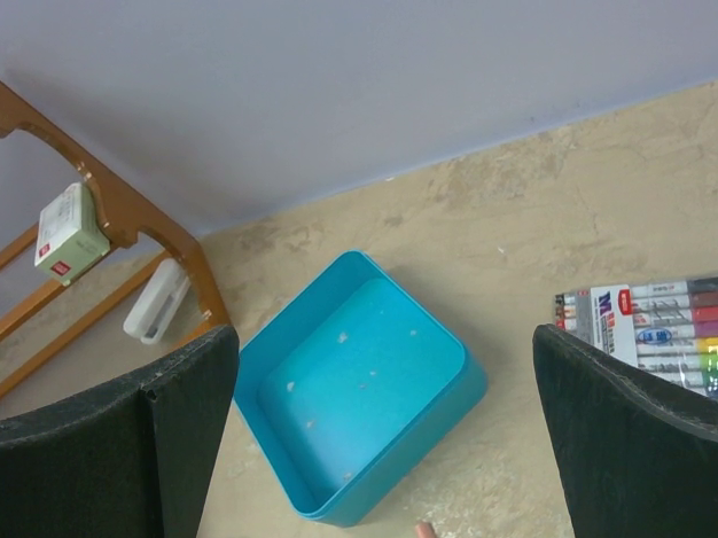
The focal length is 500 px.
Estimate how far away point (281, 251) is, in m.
0.621
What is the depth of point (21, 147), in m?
0.592
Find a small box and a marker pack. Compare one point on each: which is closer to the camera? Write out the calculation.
Small box: at (71, 241), depth ≈ 45.3 cm
Marker pack: at (676, 327), depth ≈ 37.4 cm
Comparison: 37.4 < 45.3
Answer: marker pack
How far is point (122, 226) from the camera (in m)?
0.506
